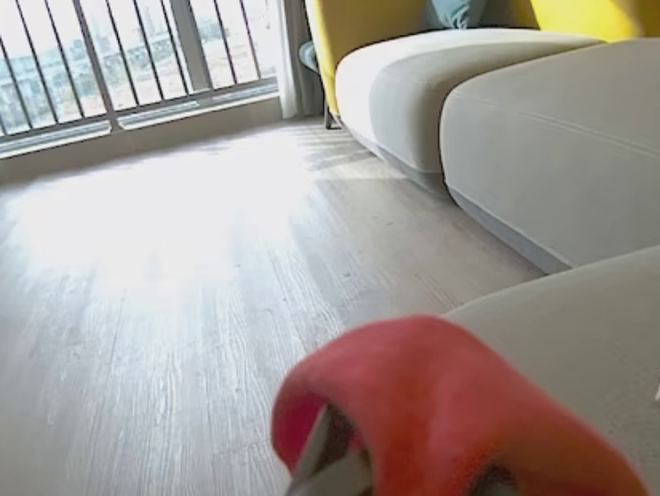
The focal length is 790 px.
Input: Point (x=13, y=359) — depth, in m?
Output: 1.635 meters
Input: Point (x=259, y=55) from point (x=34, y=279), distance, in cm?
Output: 196.5 centimeters
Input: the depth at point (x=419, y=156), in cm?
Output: 185.8 centimeters
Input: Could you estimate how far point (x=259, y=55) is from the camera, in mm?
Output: 3735 millimeters
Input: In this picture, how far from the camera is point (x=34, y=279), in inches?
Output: 82.6 inches
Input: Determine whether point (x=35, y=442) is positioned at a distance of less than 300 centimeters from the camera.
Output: yes
